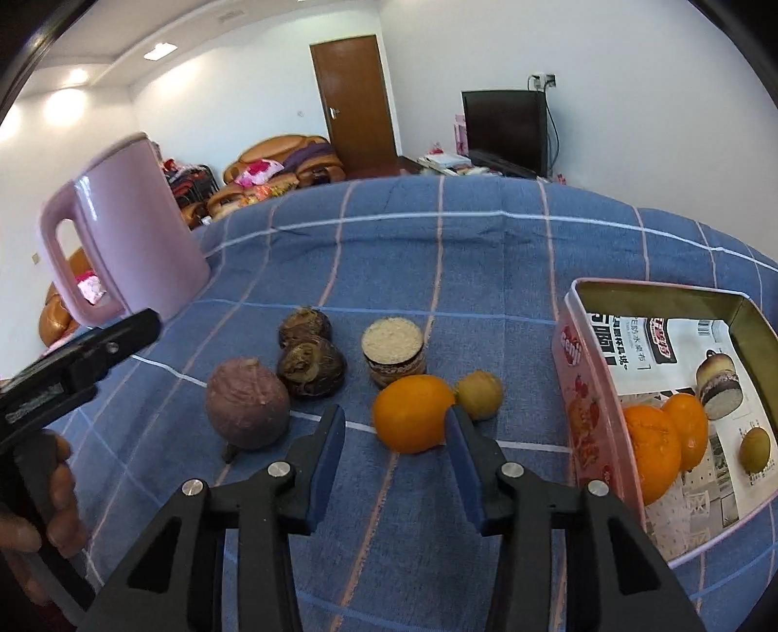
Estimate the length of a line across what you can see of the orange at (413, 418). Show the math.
Real size ~ 3.6 cm
Endpoints: (413, 375), (413, 453)
Size in the image = 453 - 375 = 78 px
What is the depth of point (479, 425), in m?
0.142
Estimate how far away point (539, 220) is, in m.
0.204
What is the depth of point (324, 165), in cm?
269.5
